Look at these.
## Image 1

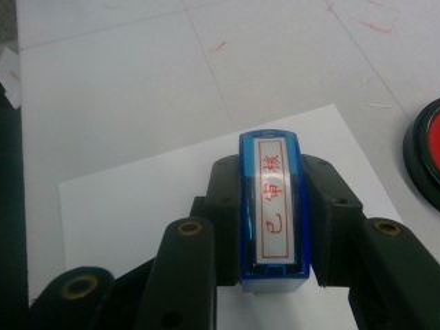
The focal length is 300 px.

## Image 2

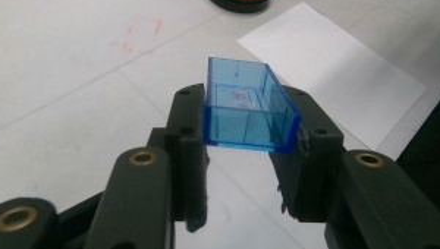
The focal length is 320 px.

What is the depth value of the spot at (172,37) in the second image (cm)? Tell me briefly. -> It's roughly 27.9 centimetres from the lens.
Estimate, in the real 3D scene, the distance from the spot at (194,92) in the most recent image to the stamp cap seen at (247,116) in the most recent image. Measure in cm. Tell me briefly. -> About 2.6 centimetres apart.
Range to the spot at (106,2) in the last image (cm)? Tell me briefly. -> It's roughly 29.1 centimetres from the lens.
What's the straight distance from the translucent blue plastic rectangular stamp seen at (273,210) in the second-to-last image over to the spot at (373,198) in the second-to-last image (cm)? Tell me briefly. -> That's roughly 8.8 centimetres.
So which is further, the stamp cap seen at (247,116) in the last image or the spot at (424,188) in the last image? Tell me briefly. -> That's the spot at (424,188) in the last image.
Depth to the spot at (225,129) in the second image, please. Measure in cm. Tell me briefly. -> About 9.1 centimetres from the camera.
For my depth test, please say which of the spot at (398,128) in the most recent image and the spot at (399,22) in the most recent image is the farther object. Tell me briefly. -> The spot at (399,22) in the most recent image sits farther back.
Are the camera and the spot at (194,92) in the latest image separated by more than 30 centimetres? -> no
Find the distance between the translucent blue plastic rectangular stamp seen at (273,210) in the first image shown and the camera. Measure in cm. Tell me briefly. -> Its depth is about 7.3 centimetres.
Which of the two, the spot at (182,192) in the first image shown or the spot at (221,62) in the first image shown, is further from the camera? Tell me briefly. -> Farther: the spot at (221,62) in the first image shown
